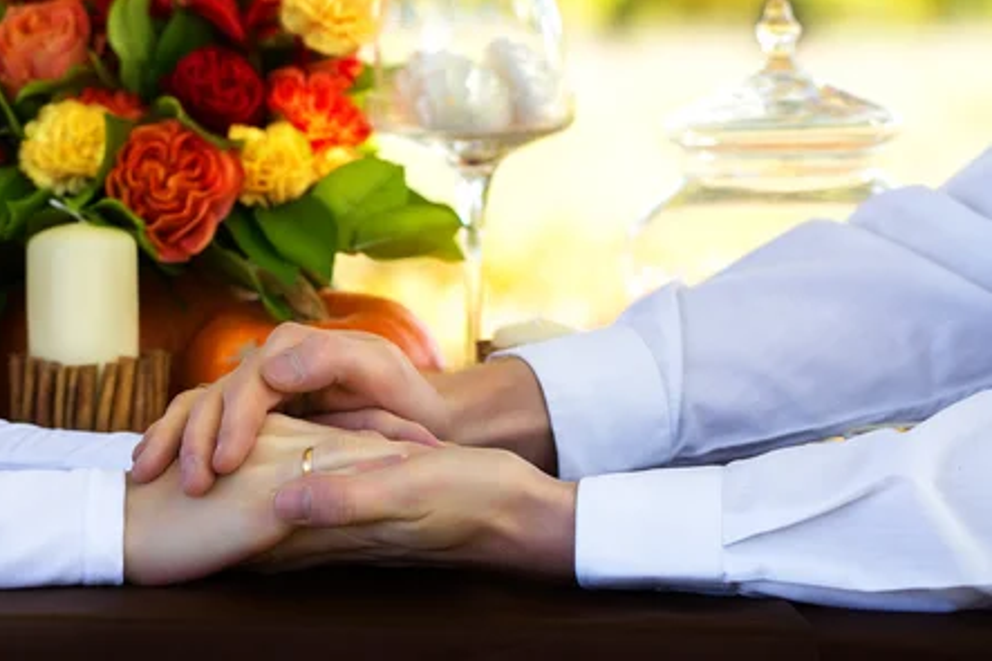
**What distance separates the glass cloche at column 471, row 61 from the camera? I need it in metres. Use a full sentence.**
The z-distance from the camera to the glass cloche at column 471, row 61 is 1.795 metres.

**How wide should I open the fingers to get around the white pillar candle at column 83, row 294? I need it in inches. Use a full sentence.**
The span of the white pillar candle at column 83, row 294 from edge to edge is 2.6 inches.

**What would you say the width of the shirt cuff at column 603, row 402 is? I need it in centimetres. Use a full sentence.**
The shirt cuff at column 603, row 402 measures 8.5 centimetres across.

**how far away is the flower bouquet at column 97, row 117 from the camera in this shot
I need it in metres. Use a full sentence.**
The distance from the camera to the flower bouquet at column 97, row 117 is 1.744 metres.

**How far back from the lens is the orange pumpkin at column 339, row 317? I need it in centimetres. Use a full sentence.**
The orange pumpkin at column 339, row 317 appears at a camera distance of 179.6 centimetres.

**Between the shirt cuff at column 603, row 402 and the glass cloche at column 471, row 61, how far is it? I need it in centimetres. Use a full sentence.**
The straight-line distance between the glass cloche at column 471, row 61 and the shirt cuff at column 603, row 402 is 29.8 centimetres.

